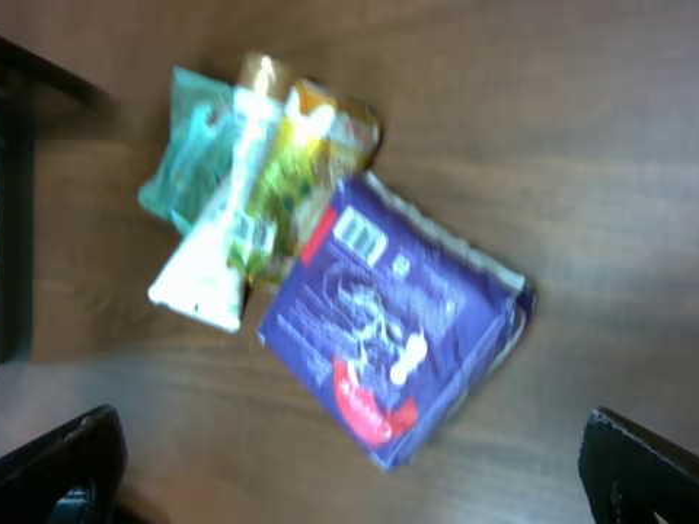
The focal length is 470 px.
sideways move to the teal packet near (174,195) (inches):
5.8 left
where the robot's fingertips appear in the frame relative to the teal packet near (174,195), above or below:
below
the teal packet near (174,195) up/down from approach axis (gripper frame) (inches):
1.6 down
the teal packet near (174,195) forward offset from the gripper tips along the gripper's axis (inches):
11.8
